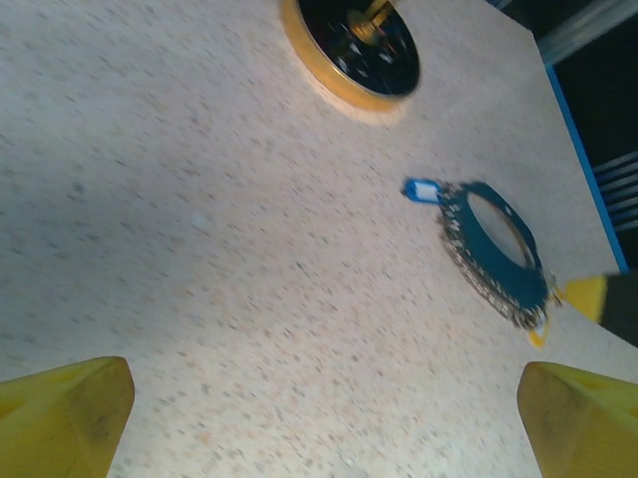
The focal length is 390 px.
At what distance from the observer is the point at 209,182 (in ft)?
0.81

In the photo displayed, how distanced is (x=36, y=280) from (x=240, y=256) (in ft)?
0.34

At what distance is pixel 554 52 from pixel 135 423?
869 mm

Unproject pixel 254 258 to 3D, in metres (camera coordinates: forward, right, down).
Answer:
(0.247, -0.041, 0.013)

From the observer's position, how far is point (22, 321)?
17.2cm

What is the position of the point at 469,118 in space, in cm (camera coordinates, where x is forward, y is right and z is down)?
(46.7, 18.2, -14.6)

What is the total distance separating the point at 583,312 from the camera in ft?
0.90

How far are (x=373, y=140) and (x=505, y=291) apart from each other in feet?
0.64

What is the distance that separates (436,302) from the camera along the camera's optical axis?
329 mm

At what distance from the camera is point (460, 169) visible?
417mm

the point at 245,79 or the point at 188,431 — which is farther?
the point at 245,79

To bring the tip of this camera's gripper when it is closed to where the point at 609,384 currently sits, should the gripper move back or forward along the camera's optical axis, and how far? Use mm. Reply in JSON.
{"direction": "back", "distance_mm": 17}

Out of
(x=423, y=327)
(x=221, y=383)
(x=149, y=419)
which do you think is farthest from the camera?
(x=423, y=327)

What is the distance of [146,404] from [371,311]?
0.16 meters

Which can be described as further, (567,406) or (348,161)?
(348,161)

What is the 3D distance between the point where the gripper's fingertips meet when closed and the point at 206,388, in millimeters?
136

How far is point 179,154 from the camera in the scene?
24.0 centimetres

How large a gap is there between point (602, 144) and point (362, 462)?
0.71m

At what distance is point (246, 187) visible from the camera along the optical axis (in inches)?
10.23

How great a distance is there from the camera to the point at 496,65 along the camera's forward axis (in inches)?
22.41

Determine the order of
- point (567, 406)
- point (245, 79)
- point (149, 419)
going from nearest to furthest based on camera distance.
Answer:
1. point (567, 406)
2. point (149, 419)
3. point (245, 79)

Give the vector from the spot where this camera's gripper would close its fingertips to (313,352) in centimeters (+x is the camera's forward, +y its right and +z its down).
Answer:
(15.6, -0.5, 3.9)

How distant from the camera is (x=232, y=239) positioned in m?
0.24

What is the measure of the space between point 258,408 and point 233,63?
23.9cm

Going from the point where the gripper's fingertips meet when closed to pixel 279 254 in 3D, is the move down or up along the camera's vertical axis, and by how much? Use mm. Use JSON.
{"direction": "up", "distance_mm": 24}

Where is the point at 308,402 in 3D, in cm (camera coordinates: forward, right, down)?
(23.6, -0.6, 10.0)

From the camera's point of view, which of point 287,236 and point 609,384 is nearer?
point 609,384
